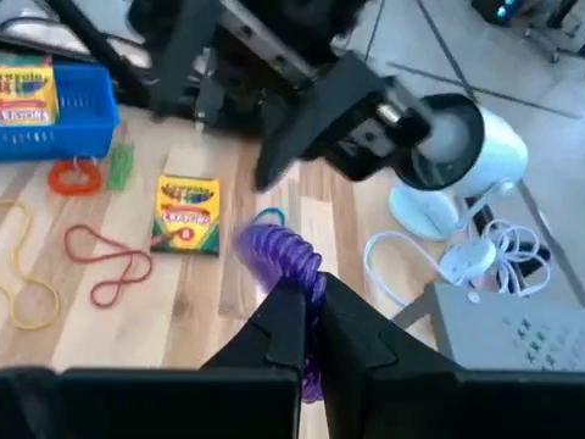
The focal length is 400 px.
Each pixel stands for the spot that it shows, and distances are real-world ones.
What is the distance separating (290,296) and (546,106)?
12.822 feet

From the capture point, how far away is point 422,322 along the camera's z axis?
1.454 feet

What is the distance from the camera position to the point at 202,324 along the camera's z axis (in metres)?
0.370

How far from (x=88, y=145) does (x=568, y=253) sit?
7.932 feet

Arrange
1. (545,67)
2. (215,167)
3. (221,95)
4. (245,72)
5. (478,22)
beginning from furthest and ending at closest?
(478,22) > (545,67) > (221,95) > (215,167) > (245,72)

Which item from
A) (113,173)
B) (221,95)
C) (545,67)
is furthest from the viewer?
(545,67)

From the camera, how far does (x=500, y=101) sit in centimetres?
312.2

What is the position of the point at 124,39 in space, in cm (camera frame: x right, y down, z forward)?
(-26.2, -28.1, 60.0)

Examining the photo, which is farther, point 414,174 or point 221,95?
point 221,95

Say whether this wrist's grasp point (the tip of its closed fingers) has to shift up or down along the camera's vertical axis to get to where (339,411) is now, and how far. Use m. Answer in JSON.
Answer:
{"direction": "down", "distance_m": 0.017}

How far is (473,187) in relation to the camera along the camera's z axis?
45.4 centimetres

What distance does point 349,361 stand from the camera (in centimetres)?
6.6

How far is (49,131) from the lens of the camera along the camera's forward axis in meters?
0.394

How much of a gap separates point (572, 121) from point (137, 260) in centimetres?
381.9

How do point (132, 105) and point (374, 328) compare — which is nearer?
point (374, 328)

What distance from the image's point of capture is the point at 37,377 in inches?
1.30

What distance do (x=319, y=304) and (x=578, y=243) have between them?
2653 mm

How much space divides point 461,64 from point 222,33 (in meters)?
3.680

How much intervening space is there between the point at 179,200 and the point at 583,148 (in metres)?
3.456

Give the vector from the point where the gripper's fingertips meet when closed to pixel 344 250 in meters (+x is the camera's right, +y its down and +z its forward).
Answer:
(0.058, 0.019, 0.375)

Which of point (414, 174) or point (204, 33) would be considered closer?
point (204, 33)

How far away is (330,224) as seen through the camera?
19.96 inches

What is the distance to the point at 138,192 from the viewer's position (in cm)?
44.5

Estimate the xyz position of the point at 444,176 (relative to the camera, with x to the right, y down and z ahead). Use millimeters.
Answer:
(170, -49, 455)

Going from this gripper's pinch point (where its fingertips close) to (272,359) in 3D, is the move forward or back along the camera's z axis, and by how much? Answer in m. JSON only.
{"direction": "back", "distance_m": 0.049}

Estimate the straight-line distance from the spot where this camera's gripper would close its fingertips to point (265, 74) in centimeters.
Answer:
12.6

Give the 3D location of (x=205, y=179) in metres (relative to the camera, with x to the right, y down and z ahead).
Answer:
(-0.107, -0.049, 0.480)
